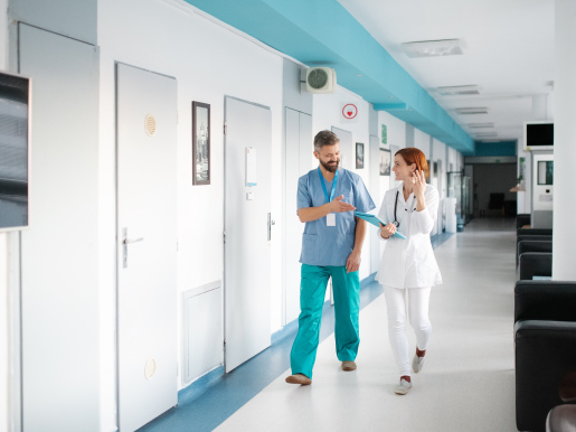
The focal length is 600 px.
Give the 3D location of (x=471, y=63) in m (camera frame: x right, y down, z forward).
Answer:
(2.44, -2.03, 7.93)

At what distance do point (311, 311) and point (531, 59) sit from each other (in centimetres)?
544

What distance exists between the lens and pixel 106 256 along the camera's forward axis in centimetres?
318

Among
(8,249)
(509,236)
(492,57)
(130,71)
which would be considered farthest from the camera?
(509,236)

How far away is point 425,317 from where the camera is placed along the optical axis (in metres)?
3.90

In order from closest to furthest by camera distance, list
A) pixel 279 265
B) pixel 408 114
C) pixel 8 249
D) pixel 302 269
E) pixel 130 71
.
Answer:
1. pixel 8 249
2. pixel 130 71
3. pixel 302 269
4. pixel 279 265
5. pixel 408 114

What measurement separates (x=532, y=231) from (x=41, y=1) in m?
7.03

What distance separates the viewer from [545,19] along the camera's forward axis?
5.80m

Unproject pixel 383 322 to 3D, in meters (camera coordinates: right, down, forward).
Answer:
(0.94, 1.05, 5.89)

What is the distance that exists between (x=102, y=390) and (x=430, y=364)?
7.92ft

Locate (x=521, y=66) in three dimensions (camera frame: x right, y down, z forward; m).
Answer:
(3.22, -2.05, 8.18)

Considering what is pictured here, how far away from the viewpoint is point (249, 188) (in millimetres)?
4810

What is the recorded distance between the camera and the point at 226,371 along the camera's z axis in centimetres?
448

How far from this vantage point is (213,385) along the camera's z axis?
4.21 m

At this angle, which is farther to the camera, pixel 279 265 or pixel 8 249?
pixel 279 265

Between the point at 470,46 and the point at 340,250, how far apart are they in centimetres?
401

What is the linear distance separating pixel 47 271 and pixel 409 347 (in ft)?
10.2

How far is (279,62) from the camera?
546 centimetres

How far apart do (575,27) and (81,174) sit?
11.5ft

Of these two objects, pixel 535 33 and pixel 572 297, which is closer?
pixel 572 297

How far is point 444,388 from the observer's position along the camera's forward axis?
3.92 meters

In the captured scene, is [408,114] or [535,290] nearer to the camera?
[535,290]

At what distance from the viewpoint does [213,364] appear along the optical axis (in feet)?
14.1
